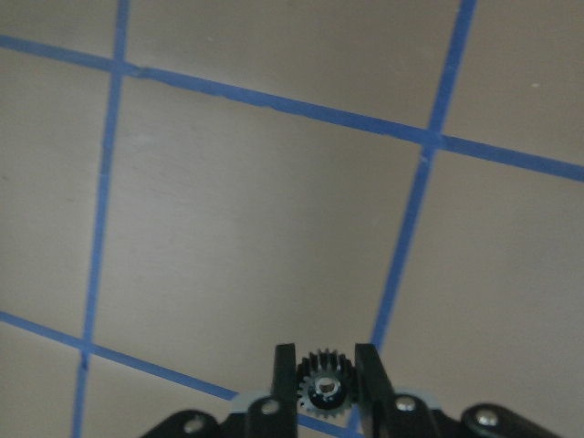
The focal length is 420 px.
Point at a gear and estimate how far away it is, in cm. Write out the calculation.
Position in the image: (325, 373)
Edge pixels: (325, 350), (325, 417)
Size in pixels = 417 - 350 = 67 px
Real size ≈ 2.1 cm
Depth = focal length · real size / size in pixels = 420 · 2.1 / 67 = 13.2 cm
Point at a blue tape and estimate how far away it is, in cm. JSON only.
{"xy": [16, 45], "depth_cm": 34.0}
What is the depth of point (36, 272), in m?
0.376
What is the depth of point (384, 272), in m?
0.314
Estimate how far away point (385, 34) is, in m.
0.284
